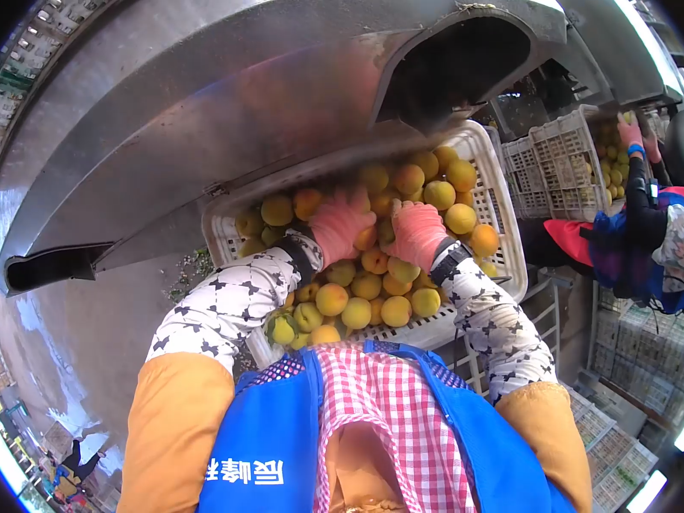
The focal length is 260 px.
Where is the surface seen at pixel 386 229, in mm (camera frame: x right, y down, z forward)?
(82, -49, 478)

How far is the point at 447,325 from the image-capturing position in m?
0.448

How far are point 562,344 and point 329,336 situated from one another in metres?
2.048

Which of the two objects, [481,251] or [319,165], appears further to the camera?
[481,251]

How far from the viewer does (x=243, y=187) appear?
382mm

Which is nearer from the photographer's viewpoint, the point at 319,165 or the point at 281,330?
the point at 319,165

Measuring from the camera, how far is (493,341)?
0.295 m

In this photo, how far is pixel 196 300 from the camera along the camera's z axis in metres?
0.243

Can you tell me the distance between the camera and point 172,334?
0.670 ft

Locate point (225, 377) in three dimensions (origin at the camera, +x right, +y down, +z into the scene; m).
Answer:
(-0.110, 0.113, 0.211)

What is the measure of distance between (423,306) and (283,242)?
0.295 meters

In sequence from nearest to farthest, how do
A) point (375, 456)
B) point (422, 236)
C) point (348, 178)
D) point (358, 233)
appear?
point (375, 456)
point (422, 236)
point (358, 233)
point (348, 178)

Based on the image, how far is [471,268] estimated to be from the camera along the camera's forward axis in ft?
1.124

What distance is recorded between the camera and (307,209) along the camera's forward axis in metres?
0.438

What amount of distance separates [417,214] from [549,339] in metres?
1.809

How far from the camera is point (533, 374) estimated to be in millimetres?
216

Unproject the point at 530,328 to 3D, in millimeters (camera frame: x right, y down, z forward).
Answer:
(254, 97, 278)

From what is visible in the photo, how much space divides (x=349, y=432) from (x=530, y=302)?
1691mm

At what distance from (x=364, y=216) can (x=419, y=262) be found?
122mm

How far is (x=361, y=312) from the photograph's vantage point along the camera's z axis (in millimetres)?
487

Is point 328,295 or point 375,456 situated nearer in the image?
point 375,456

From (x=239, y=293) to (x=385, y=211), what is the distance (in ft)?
0.991

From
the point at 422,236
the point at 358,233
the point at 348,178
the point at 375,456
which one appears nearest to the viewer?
the point at 375,456
